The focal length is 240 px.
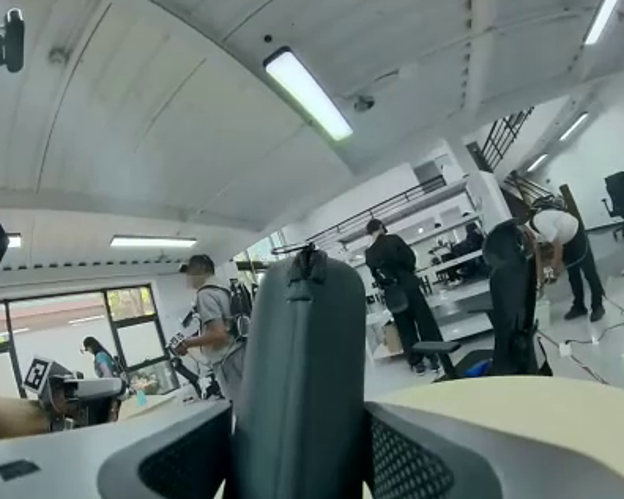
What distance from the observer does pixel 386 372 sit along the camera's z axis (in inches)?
107.09

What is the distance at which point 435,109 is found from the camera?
282.7 cm

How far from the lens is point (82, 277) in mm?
2887

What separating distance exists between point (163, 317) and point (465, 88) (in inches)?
235.05

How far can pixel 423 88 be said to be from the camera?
2.393 m

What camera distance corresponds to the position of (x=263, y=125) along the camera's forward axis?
222.3 cm

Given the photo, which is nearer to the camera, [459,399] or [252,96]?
[459,399]

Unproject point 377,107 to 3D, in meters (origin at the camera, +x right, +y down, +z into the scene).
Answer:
(0.740, -1.604, 2.530)

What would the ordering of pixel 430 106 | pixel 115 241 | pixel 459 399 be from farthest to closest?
pixel 430 106, pixel 115 241, pixel 459 399

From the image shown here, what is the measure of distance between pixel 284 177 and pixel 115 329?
3833 millimetres

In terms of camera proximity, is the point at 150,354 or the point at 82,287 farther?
the point at 150,354

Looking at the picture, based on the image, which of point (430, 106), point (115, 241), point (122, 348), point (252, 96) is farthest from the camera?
point (122, 348)

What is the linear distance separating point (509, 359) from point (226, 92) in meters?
2.456

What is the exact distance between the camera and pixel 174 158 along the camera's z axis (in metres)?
2.097

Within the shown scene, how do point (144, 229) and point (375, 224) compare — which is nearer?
point (375, 224)

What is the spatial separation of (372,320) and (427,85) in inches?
115.57

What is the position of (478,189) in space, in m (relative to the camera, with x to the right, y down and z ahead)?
(2.099, -0.807, 2.744)

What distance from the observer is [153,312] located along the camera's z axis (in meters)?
4.009

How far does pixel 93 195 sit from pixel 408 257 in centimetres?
329.5

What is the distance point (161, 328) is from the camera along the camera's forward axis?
3922 mm

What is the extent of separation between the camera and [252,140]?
7.790 ft

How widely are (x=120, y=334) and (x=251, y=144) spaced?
3834mm

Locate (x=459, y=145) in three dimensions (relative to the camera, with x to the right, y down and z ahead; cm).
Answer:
(202.7, -147.8, 299.9)
